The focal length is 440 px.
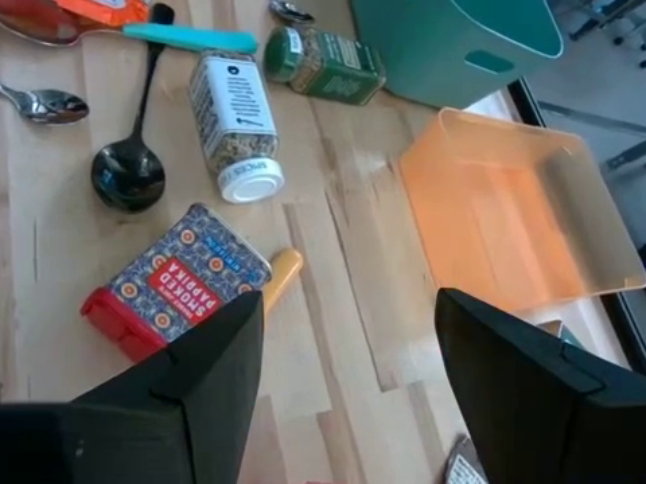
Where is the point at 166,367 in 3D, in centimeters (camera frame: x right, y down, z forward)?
(-2.4, 1.9, 6.8)

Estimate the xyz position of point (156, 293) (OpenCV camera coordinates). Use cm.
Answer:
(-8.6, 2.7, 22.7)

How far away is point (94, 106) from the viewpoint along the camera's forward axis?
296 millimetres

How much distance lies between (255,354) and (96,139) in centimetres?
25.4

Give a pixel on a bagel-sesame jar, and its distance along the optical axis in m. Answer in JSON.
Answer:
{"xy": [232, 121], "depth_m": 0.296}

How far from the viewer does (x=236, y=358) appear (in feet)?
0.264

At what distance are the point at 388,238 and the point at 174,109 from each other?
205mm

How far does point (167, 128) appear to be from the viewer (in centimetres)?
31.9

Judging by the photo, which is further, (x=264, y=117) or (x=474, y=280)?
(x=474, y=280)

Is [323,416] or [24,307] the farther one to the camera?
[323,416]

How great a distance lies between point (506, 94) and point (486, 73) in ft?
0.660

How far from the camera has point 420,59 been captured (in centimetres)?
42.0

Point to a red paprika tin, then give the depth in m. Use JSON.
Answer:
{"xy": [176, 285], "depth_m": 0.235}

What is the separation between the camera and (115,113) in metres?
0.302

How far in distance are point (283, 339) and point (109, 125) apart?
189 millimetres

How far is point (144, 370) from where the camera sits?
6.7 cm

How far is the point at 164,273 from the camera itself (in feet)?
0.767

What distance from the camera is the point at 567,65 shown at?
3.066 m

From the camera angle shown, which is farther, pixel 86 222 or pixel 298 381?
pixel 298 381
